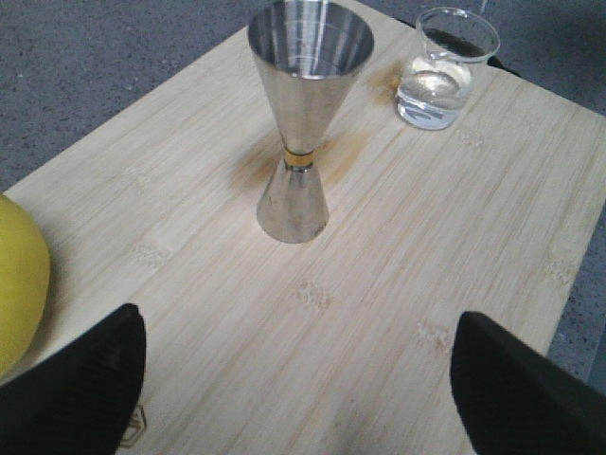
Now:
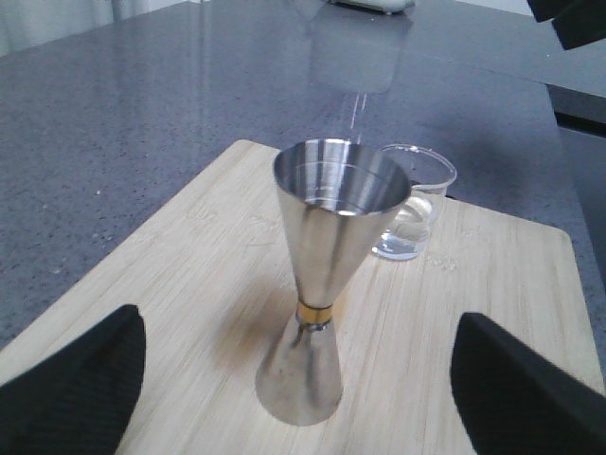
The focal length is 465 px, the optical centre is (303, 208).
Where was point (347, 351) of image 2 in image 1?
[343, 197]
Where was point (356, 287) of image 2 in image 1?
[373, 146]
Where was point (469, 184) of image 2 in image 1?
[551, 62]
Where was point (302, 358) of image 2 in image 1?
[286, 192]
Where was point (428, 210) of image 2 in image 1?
[466, 82]
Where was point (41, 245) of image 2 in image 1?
[121, 64]
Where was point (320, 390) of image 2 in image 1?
[301, 218]
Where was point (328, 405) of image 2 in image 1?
[307, 231]
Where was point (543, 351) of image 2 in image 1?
[530, 233]
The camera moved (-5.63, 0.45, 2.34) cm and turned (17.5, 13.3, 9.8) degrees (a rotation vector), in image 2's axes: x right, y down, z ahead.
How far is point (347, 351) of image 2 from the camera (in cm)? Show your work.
In image 1: (343, 197)
Lens distortion: small
Without the rotation = (343, 197) rotated by (-17.5, -13.3, -9.8) degrees = (244, 346)
Shift in x = 244 − 347 = -103 px
Pixels from centre = 244 − 303 = -59 px
Depth = (focal length × move right − pixels from centre × move ahead) ÷ shift = (465 × (-5.63) − (-59) × 2.34) ÷ (-103) = (-2617.95 − (-138.06)) ÷ (-103) = -2479.89 ÷ (-103) = 24.1 cm
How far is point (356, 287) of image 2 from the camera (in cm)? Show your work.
In image 1: (373, 146)
Lens distortion: small
Without the rotation = (373, 146) rotated by (-17.5, -13.3, -9.8) degrees = (265, 287)
Shift in x = 265 − 356 = -91 px
Pixels from centre = 265 − 303 = -38 px
Depth = (focal length × move right − pixels from centre × move ahead) ÷ shift = (465 × (-5.63) − (-38) × 2.34) ÷ (-91) = (-2617.95 − (-88.92)) ÷ (-91) = -2529.03 ÷ (-91) = 27.8 cm
